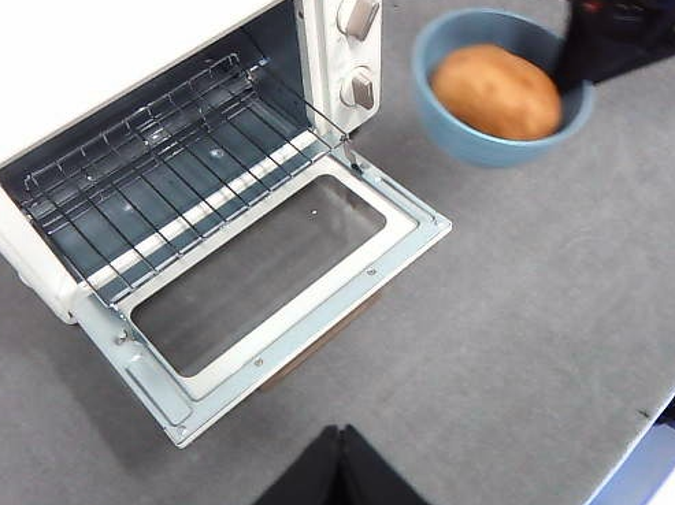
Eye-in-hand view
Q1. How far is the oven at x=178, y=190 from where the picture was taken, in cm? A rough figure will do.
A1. 59

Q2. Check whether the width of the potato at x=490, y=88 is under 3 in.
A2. yes

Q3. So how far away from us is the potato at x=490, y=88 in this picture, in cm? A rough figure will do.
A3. 41

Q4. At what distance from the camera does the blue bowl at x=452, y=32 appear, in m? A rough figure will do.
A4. 0.46

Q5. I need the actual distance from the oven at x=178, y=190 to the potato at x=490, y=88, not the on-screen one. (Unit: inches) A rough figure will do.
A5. 12

